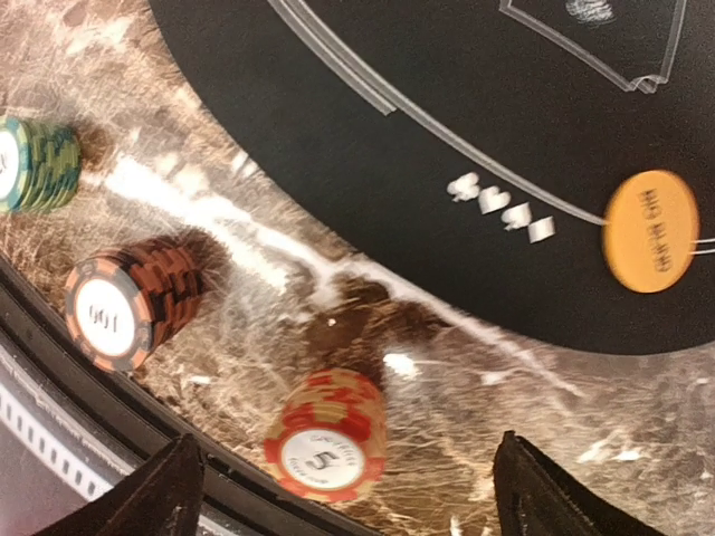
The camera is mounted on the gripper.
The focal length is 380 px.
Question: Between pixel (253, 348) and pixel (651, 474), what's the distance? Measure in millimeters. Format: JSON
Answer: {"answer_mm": 229}

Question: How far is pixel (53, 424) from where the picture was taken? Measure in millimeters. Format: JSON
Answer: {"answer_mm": 168}

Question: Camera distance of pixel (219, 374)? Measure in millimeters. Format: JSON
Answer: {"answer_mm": 150}

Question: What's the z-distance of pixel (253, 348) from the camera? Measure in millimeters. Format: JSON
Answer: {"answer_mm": 146}

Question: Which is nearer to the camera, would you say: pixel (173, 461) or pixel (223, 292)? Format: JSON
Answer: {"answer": "pixel (173, 461)"}

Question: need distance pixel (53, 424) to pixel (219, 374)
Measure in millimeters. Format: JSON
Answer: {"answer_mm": 132}

